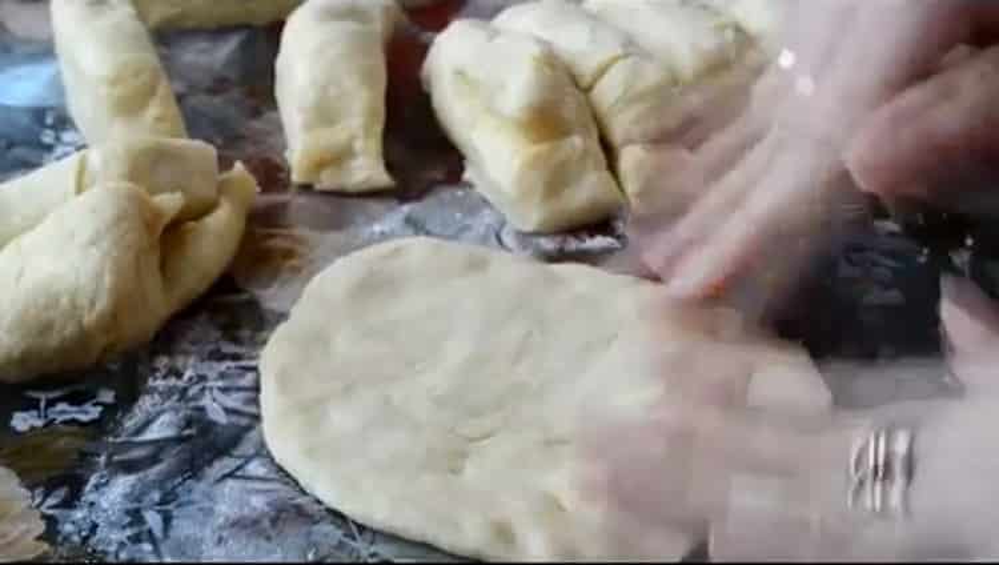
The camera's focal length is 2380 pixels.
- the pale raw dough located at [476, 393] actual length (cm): 18.0
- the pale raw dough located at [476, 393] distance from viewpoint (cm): 76.4
